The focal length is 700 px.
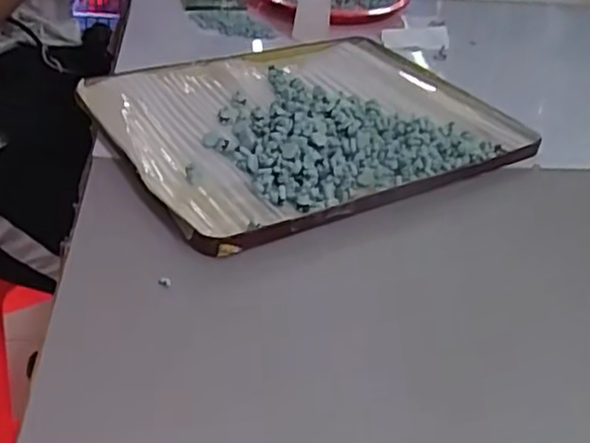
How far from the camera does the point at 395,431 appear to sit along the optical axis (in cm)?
40.9

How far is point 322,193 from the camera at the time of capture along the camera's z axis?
459mm

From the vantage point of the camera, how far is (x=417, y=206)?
0.478 m

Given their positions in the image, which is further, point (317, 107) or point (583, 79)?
point (583, 79)

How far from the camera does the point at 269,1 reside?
0.793 meters

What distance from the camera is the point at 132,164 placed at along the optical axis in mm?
472

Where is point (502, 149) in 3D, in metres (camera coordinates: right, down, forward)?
(0.156, -0.054, 0.533)

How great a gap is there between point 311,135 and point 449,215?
0.372ft

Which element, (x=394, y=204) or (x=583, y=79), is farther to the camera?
(x=583, y=79)

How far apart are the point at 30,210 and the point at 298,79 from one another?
39.9 centimetres

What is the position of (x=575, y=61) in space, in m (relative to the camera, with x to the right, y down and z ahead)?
(0.327, -0.187, 0.828)

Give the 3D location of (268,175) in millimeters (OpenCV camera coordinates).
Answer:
(-18, -31, 468)

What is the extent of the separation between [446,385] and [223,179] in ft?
0.637

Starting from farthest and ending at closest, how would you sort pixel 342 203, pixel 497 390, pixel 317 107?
1. pixel 317 107
2. pixel 342 203
3. pixel 497 390

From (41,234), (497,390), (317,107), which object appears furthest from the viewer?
(41,234)

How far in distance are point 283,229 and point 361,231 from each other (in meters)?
0.053

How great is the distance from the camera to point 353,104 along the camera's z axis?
1.839 feet

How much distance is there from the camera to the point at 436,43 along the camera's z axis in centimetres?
73.3

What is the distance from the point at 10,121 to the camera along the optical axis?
0.804 meters

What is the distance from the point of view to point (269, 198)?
0.456 metres

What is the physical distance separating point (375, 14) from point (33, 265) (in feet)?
1.603

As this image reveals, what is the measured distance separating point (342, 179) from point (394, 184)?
3.8 centimetres

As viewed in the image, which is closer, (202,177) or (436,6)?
(202,177)
